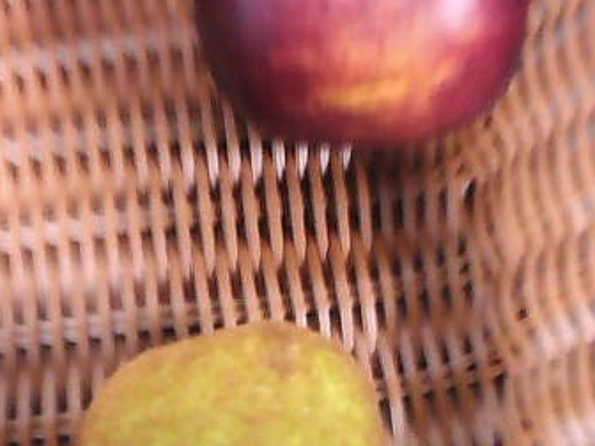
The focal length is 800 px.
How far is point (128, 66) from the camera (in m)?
0.192
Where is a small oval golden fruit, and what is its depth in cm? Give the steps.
Position in the image: (358, 27)
Edges: (199, 28), (525, 28)
Apparent span = 525 − 199 = 326 px
True span ≈ 6.1 cm
Distance from the camera = focal length × true span ÷ apparent span = 800 × 6.1 ÷ 326 = 15.0 cm
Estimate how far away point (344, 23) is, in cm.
13.9
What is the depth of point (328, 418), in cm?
11.6
